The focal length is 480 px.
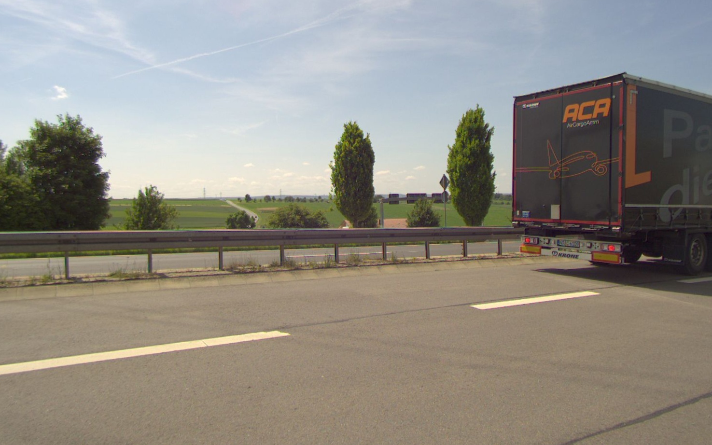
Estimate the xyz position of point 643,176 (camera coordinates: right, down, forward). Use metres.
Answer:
(5.77, -0.91, 10.00)

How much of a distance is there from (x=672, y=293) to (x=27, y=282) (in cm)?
1056

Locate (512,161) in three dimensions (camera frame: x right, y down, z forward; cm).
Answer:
(372, -140, 1159)

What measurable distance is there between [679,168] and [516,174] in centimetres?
336

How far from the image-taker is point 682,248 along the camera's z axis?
11.1 metres

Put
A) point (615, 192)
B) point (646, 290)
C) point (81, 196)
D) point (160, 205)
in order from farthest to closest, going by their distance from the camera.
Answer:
point (160, 205) → point (81, 196) → point (615, 192) → point (646, 290)

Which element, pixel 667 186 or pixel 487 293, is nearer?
pixel 487 293

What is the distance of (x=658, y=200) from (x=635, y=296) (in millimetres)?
3293

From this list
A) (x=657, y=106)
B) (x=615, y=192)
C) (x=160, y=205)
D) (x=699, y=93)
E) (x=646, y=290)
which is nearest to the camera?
(x=646, y=290)

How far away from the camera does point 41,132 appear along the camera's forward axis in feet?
113

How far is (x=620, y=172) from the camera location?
31.5 ft

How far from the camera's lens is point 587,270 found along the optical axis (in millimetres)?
10983

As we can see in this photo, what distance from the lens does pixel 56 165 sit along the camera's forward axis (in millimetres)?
33201

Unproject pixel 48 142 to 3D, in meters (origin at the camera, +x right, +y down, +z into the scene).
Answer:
(-23.07, -5.74, 33.97)

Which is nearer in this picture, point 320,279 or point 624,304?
point 624,304

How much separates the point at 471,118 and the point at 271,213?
72.1ft

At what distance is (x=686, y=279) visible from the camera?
10.2m

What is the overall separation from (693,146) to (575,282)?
4.65 meters

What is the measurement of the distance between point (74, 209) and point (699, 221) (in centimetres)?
3676

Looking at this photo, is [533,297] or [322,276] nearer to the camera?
[533,297]

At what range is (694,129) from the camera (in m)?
11.0

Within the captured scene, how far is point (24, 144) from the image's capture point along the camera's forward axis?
110 feet

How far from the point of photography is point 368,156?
30928mm
